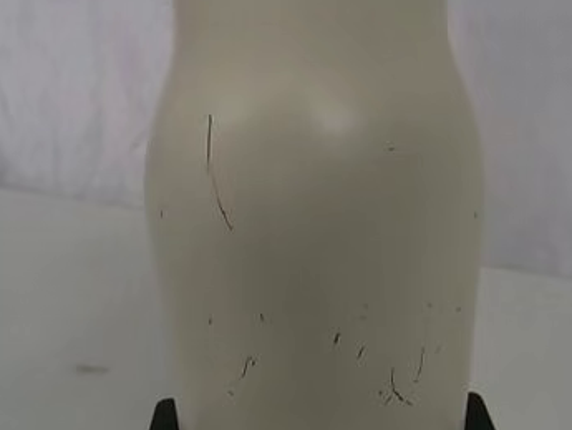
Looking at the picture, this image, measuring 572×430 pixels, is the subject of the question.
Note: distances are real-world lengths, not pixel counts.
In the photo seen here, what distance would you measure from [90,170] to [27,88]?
88mm

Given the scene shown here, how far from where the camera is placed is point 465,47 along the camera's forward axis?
40.5 centimetres

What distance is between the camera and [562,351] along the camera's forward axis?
32.9cm

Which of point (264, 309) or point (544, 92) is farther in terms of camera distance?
point (544, 92)

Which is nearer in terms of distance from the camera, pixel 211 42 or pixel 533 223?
pixel 211 42

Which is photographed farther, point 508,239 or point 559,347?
point 508,239

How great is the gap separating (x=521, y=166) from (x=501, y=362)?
0.15 metres

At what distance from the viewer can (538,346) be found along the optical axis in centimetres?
33.5

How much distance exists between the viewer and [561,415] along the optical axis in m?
0.29

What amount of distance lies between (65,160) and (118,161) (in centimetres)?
5.9

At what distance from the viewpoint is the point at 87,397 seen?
1.029 feet

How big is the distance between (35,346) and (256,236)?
281 millimetres

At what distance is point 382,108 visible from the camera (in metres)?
0.11

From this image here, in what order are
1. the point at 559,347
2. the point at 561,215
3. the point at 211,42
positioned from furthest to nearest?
the point at 561,215, the point at 559,347, the point at 211,42

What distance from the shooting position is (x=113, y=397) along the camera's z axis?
0.31m

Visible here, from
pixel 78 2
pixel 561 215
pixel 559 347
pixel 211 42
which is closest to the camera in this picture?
pixel 211 42

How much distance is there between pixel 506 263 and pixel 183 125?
0.39 m

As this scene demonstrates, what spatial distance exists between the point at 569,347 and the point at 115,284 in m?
0.26

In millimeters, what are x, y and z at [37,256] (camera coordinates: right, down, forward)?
(-167, 28, 441)

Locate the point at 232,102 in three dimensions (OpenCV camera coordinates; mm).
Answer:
(-9, -19, 107)

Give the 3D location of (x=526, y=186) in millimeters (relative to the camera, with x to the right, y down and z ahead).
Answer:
(160, -19, 432)

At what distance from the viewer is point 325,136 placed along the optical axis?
10.6cm

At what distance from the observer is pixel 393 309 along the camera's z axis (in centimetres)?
12.1
